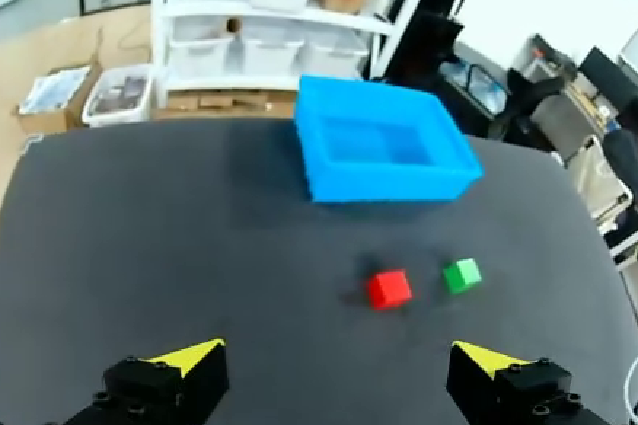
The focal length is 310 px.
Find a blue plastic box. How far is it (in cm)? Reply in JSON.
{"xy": [377, 141], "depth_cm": 44.3}
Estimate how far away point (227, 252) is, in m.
0.29
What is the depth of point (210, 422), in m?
0.20
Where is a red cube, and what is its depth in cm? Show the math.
Pixel: (388, 290)
Edges: (368, 295), (408, 284)
Apparent size = sqrt((408 - 368)**2 + (295 - 284)**2) = 41 px
Actual size ~ 4.1 cm
Distance = focal length * actual size / apparent size = 310 * 4.1 / 41 = 31.0 cm
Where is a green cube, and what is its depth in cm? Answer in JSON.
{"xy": [462, 275], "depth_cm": 33.2}
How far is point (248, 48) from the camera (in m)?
1.17
